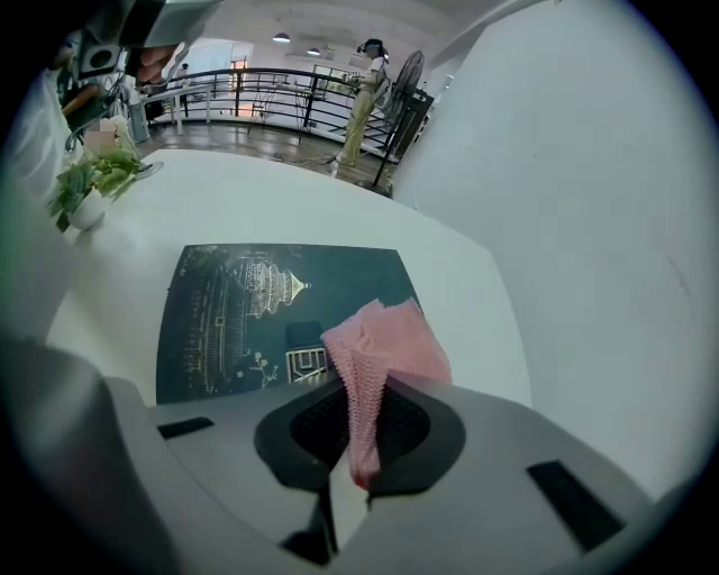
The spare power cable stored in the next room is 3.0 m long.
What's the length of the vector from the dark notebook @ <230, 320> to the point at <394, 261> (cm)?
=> I'd say 15.4cm.
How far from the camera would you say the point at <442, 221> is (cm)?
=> The camera is 75.0cm from the point at <442, 221>.
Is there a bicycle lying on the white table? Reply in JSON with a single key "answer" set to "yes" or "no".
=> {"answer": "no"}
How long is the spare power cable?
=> 3.0 m
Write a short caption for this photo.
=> A gripper holds a pink cloth over a dark green item on a white table.
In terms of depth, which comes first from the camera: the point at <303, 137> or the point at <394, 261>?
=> That's the point at <394, 261>.
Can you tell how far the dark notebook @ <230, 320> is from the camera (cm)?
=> Estimated at 9.4cm.
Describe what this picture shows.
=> A wide-angle wrist view shows a gripper with a pink textured cloth above a dark green, gold-patterned item on a white table, with a plant to the left and a person standing by a railing and a fan in the background.
